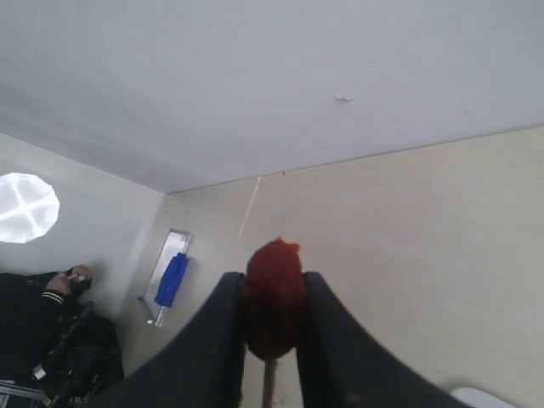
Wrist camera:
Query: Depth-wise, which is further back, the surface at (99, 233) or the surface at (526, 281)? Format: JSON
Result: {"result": "surface at (99, 233)"}
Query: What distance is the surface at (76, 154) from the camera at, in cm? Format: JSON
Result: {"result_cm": 161.4}
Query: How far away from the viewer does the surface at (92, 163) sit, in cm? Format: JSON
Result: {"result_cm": 171.3}
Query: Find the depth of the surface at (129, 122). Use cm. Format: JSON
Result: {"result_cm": 85.5}
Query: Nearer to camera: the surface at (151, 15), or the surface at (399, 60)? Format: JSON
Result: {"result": "surface at (399, 60)"}
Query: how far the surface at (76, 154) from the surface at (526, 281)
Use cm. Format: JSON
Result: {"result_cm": 160.9}
